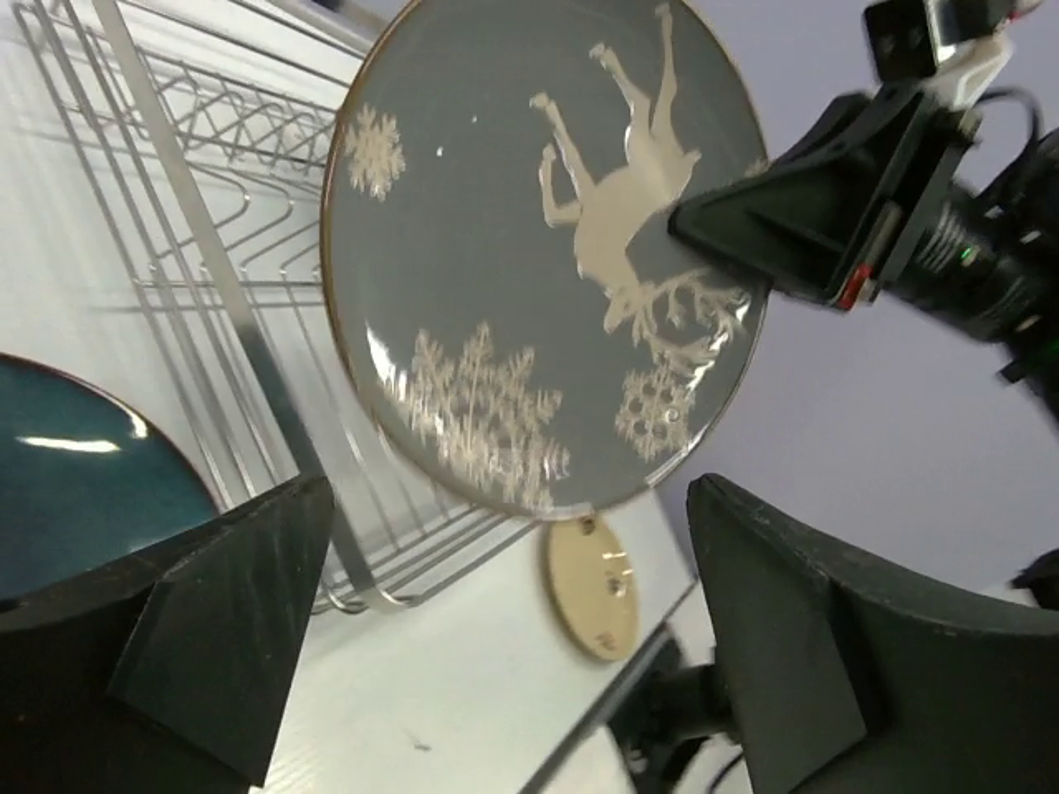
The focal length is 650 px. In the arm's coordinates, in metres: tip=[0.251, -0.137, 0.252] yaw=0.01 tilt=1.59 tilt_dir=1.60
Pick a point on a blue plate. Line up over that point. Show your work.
Blue plate: pixel (96, 487)
Going straight down, the gripper lands at: (90, 694)
Error right in the picture ≈ -0.037 m
Error up in the picture ≈ 0.078 m
Picture right, in the arm's axes = (cos(yaw), sin(yaw)) = (cos(0.01), sin(0.01)) = (1.000, 0.010)
Picture up, in the arm's axes = (-sin(yaw), cos(yaw)) = (-0.010, 1.000)
Move = error right × picture right + error up × picture up = -0.037 × (1.000, 0.010) + 0.078 × (-0.010, 1.000) = (-0.038, 0.078) m
Target = tip + move = (0.251, -0.137) + (-0.038, 0.078) = (0.213, -0.059) m
Length of the move = √((-0.038)² + 0.078²) = 0.087 m
Lined up before the move (within 0.02 m)? 0.087 ≥ 0.02, so no
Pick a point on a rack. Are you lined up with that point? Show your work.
Rack: pixel (201, 128)
Going straight down, the gripper lands at: (90, 694)
Error right in the picture ≈ -0.083 m, after correcting for the viewing angle (in raw pixels, the point is right of the landing spot)
Error up in the picture ≈ 0.365 m
Picture right, in the arm's axes = (cos(yaw), sin(yaw)) = (cos(0.01), sin(0.01)) = (1.000, 0.010)
Picture up, in the arm's axes = (-sin(yaw), cos(yaw)) = (-0.010, 1.000)
Move = error right × picture right + error up × picture up = -0.083 × (1.000, 0.010) + 0.365 × (-0.010, 1.000) = (-0.087, 0.364) m
Target = tip + move = (0.251, -0.137) + (-0.087, 0.364) = (0.164, 0.227) m
Length of the move = √((-0.087)² + 0.364²) = 0.374 m
Lined up (within 0.02 m)? 0.374 ≥ 0.02, so no
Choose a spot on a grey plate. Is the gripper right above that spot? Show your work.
Grey plate: pixel (538, 346)
Going straight down, the gripper lands at: (90, 694)
Error right in the picture ≈ 0.050 m
Error up in the picture ≈ 0.105 m
Picture right, in the arm's axes = (cos(yaw), sin(yaw)) = (cos(0.01), sin(0.01)) = (1.000, 0.010)
Picture up, in the arm's axes = (-sin(yaw), cos(yaw)) = (-0.010, 1.000)
Move = error right × picture right + error up × picture up = 0.050 × (1.000, 0.010) + 0.105 × (-0.010, 1.000) = (0.049, 0.105) m
Target = tip + move = (0.251, -0.137) + (0.049, 0.105) = (0.300, -0.032) m
Length of the move = √(0.049² + 0.105²) = 0.116 m
Lined up (within 0.02 m)? 0.116 ≥ 0.02, so no
